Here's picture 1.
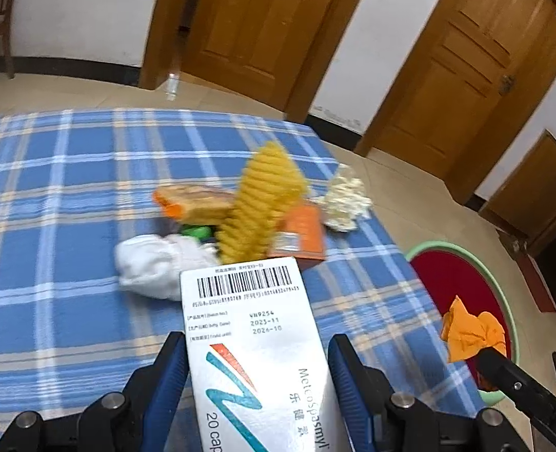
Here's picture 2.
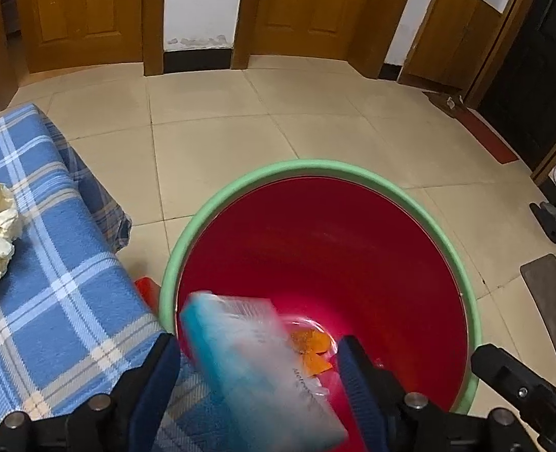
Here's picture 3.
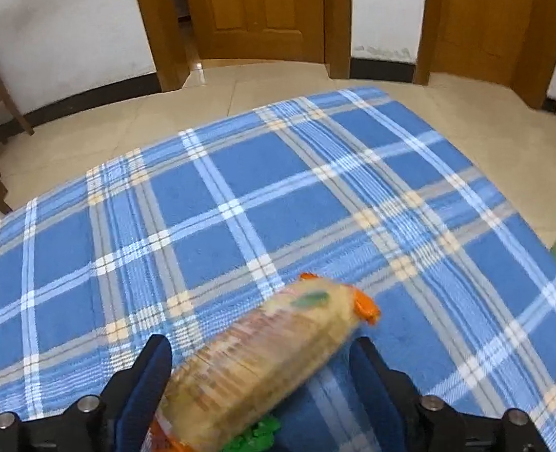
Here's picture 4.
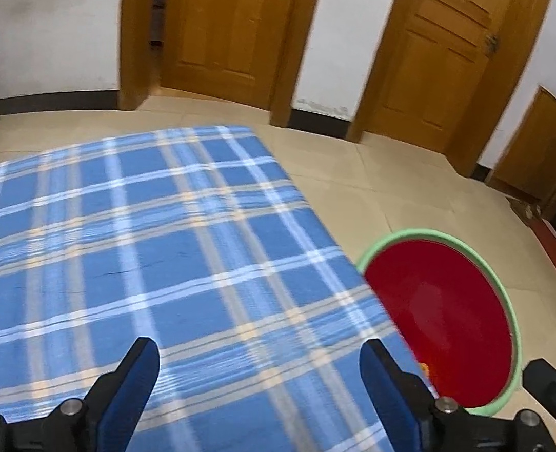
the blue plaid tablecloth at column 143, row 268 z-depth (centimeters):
23.2
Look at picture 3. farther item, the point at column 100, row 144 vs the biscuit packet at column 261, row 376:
point at column 100, row 144
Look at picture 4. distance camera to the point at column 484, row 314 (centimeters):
36.2
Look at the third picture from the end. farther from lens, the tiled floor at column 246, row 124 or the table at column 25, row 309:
tiled floor
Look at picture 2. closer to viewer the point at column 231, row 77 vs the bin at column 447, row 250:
bin at column 447, row 250
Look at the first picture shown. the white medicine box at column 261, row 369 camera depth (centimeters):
10.0
